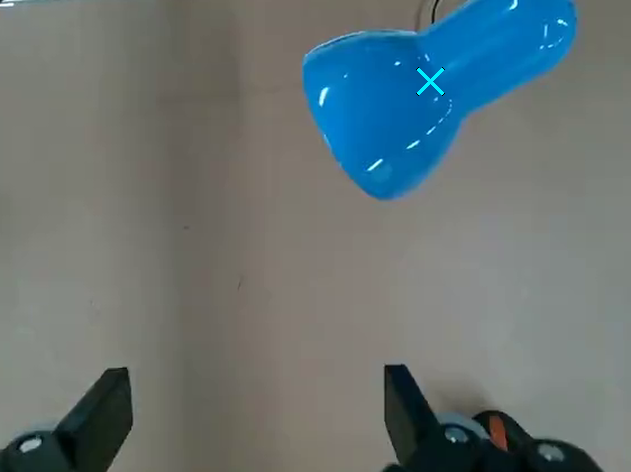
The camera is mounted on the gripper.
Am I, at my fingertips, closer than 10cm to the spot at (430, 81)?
No
